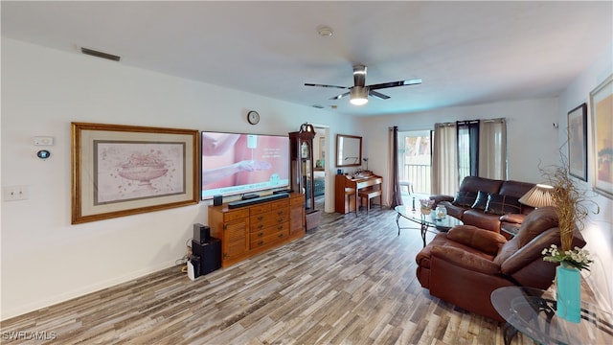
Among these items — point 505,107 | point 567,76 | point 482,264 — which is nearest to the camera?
point 482,264

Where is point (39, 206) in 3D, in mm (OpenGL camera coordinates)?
(-2509, -320, -2227)

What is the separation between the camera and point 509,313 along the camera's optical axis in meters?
1.54

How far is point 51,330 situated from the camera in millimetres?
1964

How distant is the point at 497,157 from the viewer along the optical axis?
461 centimetres

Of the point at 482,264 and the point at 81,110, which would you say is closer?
the point at 482,264

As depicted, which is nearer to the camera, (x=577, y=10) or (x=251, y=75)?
(x=577, y=10)

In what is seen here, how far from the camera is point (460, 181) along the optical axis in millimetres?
5004

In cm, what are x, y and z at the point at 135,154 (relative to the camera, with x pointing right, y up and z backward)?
(-195, 20, -270)

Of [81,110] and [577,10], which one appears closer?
[577,10]

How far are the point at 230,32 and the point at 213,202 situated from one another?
2.21 meters

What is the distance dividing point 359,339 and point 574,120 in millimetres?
3802

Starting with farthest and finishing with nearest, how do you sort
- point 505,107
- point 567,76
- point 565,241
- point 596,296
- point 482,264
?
1. point 505,107
2. point 567,76
3. point 596,296
4. point 482,264
5. point 565,241

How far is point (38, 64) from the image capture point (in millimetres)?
2182

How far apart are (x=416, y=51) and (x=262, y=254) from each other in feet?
10.2

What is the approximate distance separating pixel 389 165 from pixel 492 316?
4.37m

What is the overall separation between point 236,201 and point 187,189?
0.66 metres

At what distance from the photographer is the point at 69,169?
7.72 ft

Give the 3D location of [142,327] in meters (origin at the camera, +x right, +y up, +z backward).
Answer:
(-1.39, -1.31, -2.01)

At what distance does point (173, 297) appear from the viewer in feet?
7.91

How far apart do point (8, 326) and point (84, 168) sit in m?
1.43

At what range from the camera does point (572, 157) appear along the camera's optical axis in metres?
3.15

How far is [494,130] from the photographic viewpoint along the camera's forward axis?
462 centimetres
